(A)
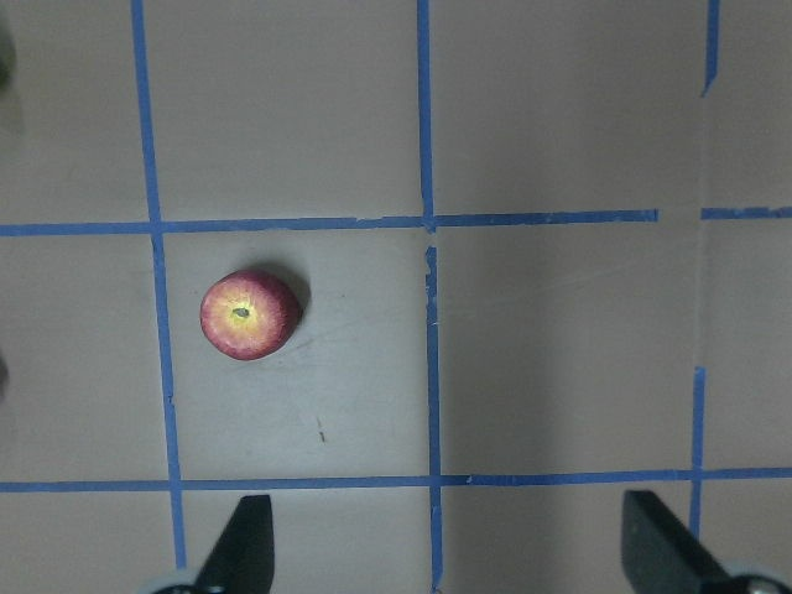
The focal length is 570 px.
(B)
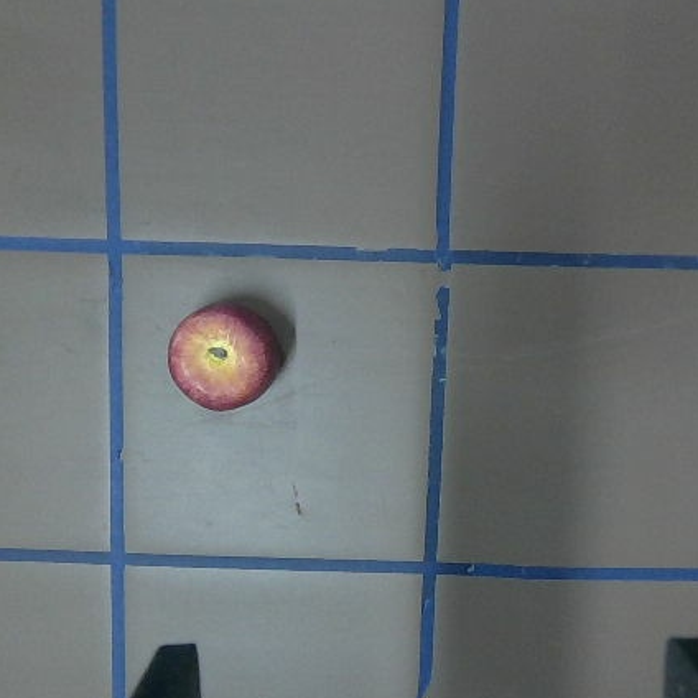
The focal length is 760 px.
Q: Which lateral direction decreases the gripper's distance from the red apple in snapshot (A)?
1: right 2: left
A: 2
